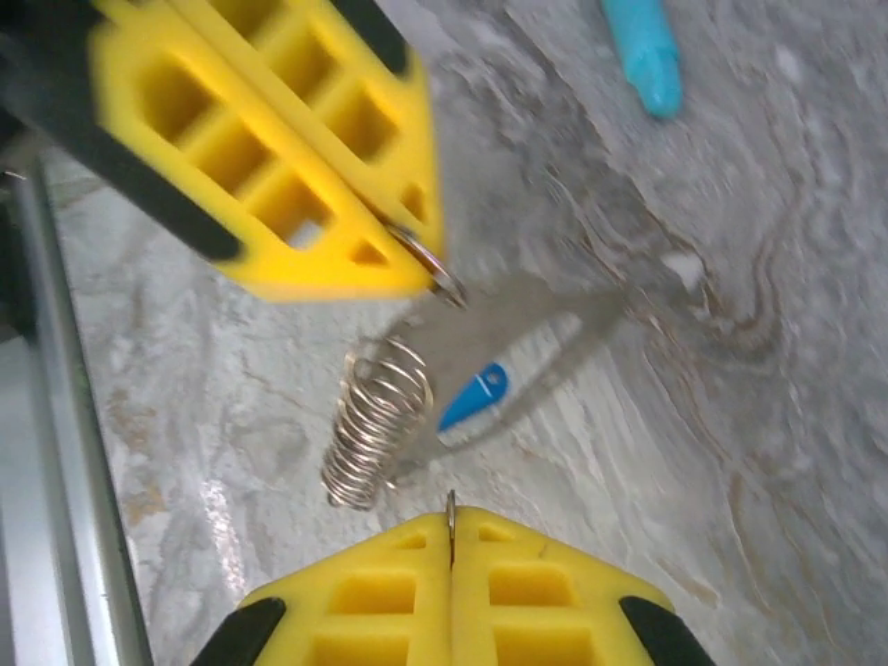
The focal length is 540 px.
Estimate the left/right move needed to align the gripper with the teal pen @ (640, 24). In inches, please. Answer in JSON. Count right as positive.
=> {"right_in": 4.7}
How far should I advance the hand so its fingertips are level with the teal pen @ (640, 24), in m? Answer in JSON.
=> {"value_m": 0.305}
